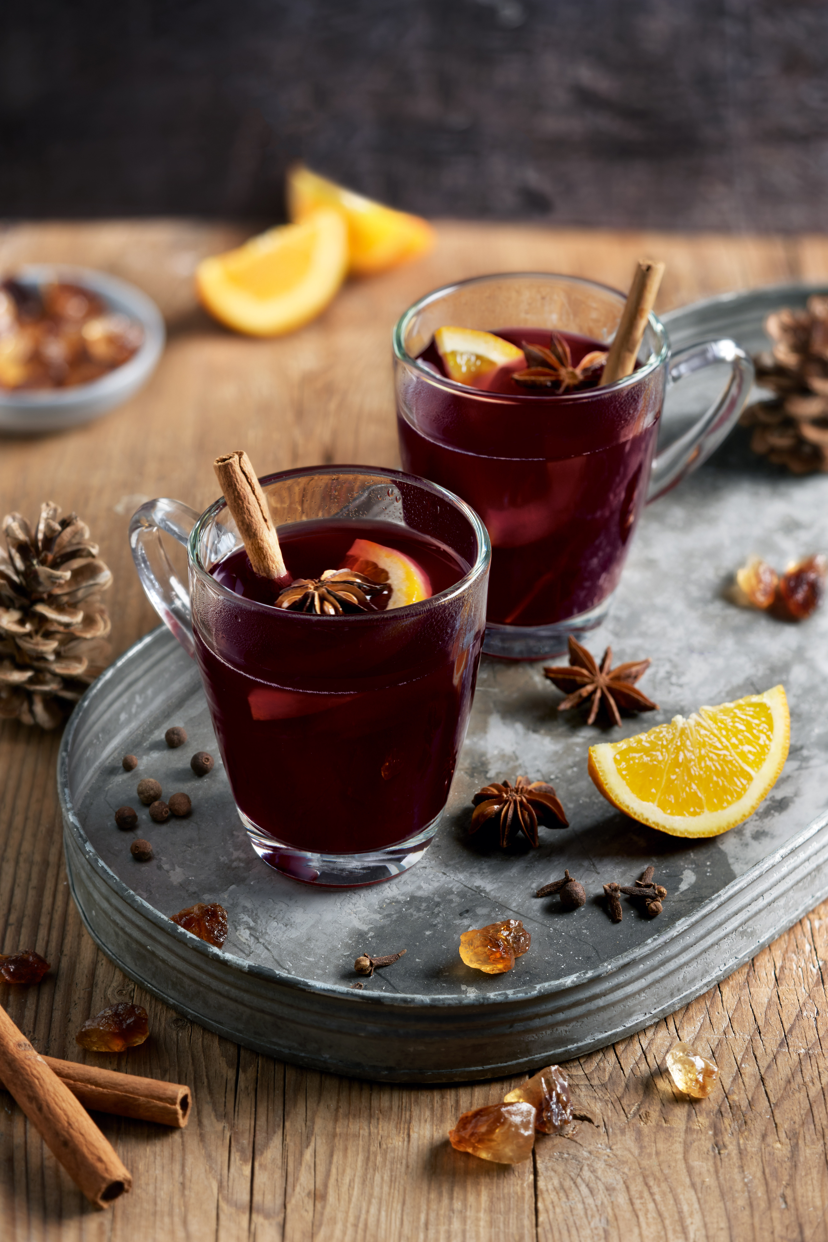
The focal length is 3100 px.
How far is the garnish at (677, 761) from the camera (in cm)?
92.4
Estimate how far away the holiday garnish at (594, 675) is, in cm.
97.8
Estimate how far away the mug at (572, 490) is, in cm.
100.0
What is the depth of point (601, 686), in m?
0.97
